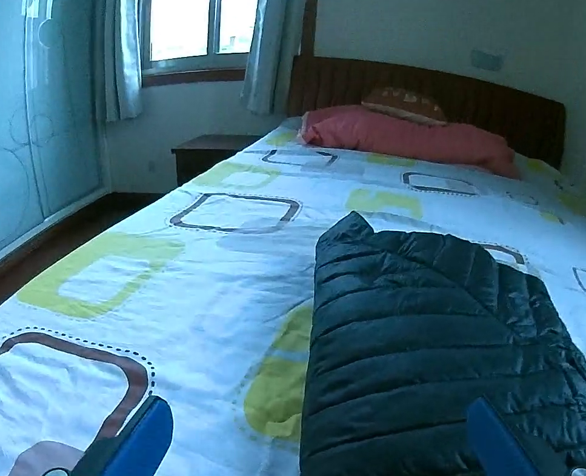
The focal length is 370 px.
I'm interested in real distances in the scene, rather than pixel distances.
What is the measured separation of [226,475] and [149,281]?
312 millimetres

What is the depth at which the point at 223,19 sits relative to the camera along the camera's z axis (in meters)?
1.942

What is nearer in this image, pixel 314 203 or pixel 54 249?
pixel 314 203

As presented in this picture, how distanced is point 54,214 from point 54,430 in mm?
2089

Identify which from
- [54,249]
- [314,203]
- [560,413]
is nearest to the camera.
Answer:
[560,413]

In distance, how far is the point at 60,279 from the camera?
0.491m

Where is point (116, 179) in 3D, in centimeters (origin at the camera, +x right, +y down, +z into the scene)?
(-119.9, -43.4, 234.0)

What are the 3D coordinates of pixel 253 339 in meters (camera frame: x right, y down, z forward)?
(-0.044, 0.109, 0.394)

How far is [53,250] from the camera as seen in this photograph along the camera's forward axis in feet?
5.959

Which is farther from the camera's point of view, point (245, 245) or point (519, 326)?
point (245, 245)

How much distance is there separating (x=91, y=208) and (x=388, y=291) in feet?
7.800

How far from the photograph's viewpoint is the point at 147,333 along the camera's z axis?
15.46 inches

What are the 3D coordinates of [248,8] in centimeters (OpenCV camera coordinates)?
(-27.5, -135.1, 188.3)

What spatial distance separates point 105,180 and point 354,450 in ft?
8.423

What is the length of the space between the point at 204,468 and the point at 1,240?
1.968 m

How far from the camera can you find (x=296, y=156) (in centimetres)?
121.5

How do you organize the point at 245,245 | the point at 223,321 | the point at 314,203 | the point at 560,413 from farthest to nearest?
the point at 314,203, the point at 245,245, the point at 223,321, the point at 560,413

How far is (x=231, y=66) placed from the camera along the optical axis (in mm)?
1981

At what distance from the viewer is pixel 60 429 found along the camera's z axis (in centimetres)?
26.3

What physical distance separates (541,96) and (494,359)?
1928 millimetres

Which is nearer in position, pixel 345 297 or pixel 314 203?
pixel 345 297

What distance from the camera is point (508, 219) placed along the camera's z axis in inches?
31.49

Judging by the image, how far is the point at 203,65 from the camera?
80.22 inches
